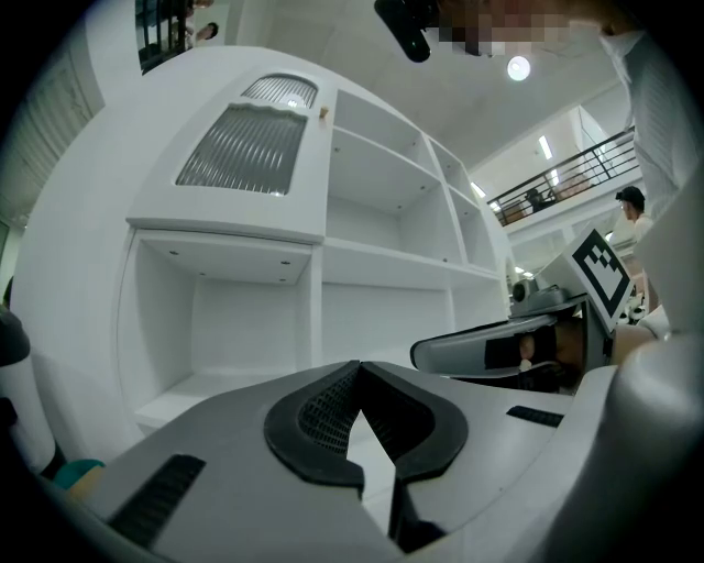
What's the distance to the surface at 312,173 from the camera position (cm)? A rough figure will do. 24 cm from the camera.
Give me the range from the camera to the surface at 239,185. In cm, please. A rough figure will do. 19 cm.
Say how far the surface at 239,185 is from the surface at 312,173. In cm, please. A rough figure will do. approx 11 cm
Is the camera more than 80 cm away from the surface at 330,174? no
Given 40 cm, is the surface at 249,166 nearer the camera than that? yes
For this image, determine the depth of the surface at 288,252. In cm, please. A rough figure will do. Roughly 21 cm from the viewpoint.
